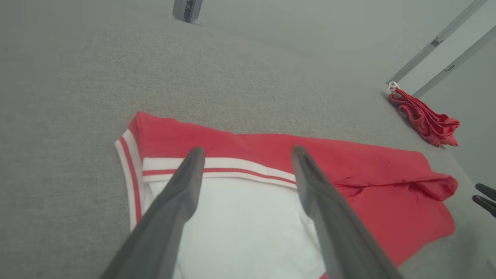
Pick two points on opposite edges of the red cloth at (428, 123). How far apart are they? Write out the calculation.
Actual size ≈ 15.8 cm
Opposite edges: (393, 104), (454, 137)
Size in pixels = √((454 - 393)² + (137 - 104)²) = 69 px
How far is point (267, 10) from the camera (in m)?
0.667
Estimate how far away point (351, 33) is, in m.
0.805
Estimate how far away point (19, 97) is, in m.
0.164
